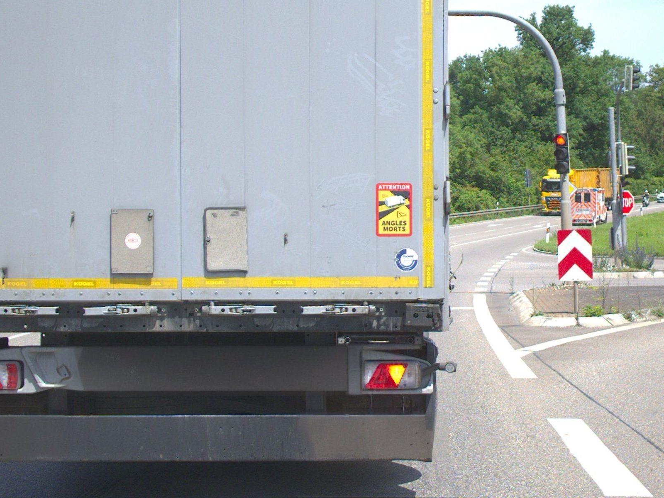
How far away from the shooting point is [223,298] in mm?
6794

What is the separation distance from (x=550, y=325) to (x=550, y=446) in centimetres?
1079

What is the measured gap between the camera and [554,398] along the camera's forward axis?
12321mm

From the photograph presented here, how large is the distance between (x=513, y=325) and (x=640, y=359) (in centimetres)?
496

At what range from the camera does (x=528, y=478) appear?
8418 mm

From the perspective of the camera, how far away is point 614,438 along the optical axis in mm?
10069

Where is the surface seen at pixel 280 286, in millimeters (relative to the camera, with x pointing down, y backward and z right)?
(173, -6634, -241)

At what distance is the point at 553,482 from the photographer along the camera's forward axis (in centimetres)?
817

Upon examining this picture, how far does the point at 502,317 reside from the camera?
22.5m

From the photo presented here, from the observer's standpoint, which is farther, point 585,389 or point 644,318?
point 644,318

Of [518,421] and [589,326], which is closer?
[518,421]

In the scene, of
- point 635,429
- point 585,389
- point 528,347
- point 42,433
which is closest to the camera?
point 42,433

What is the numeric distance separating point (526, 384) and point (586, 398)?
1194mm

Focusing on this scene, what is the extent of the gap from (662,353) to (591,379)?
9.18ft

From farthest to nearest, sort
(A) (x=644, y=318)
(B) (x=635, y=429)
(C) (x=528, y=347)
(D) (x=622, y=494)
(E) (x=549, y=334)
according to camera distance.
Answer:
1. (A) (x=644, y=318)
2. (E) (x=549, y=334)
3. (C) (x=528, y=347)
4. (B) (x=635, y=429)
5. (D) (x=622, y=494)

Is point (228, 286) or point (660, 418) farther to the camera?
point (660, 418)

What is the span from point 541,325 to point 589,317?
2.28ft

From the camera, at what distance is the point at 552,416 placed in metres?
11.2

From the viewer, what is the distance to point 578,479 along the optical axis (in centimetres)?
837

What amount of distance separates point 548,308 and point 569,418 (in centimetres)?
1163

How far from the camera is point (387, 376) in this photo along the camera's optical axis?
6859 millimetres

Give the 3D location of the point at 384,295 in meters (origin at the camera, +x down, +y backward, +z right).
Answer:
(0.21, -6.63, 0.24)

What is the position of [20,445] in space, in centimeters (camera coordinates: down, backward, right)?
(93, -685, -149)
